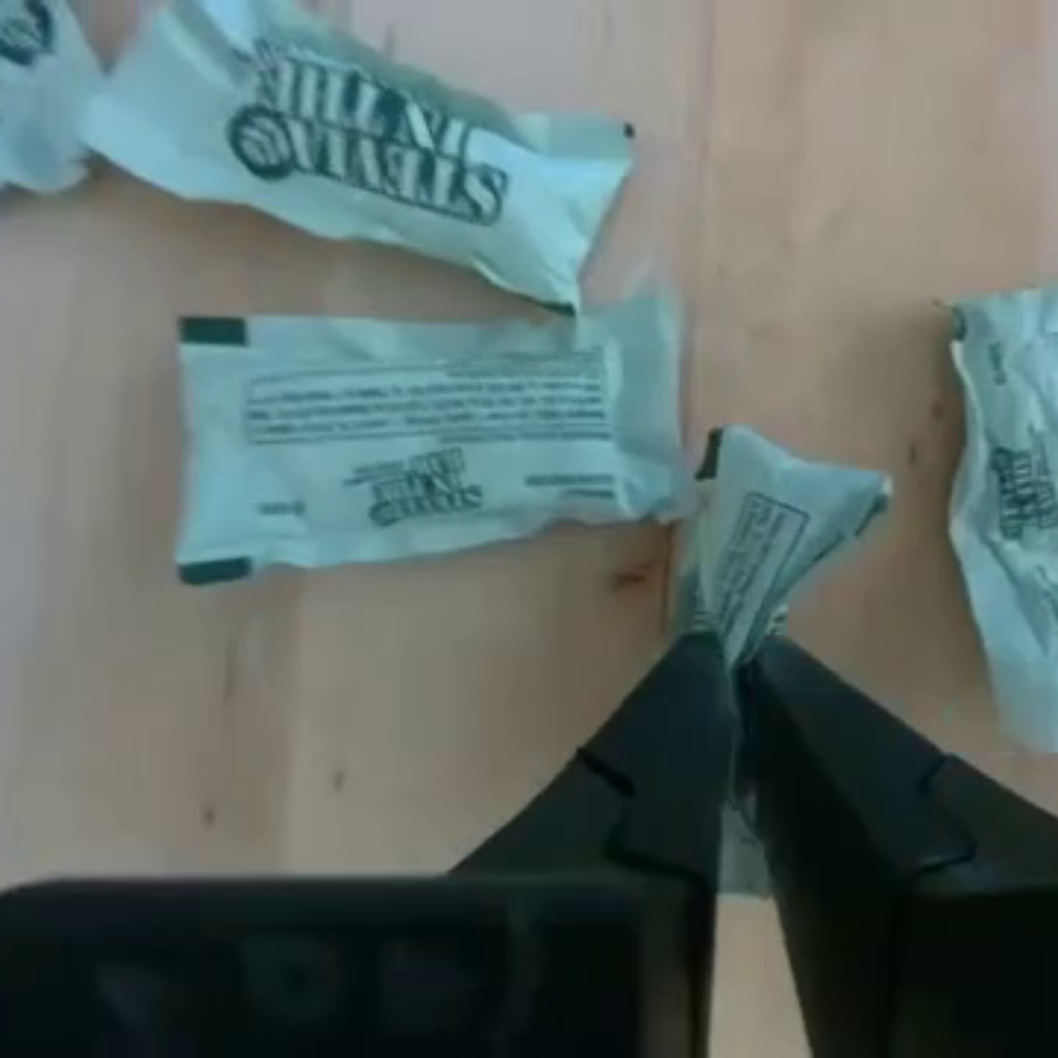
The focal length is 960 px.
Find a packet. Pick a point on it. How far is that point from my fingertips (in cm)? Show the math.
Where the fingertips would meet: at (760, 686), depth ≈ 10.9 cm
Packet: at (263, 116), depth ≈ 10.9 cm
Forward = object depth − fingertip depth = 10.9 − 10.9 = 0.0 cm
Right of the fingertips ≈ -5.7 cm
Down from the fingertips ≈ -6.5 cm
Total distance = √(forward² + right² + down²) = √(0.0² + (-5.7)² + (-6.5)²) = 8.6 cm
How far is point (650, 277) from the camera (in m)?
0.120
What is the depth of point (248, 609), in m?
0.115
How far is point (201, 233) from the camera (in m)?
0.117
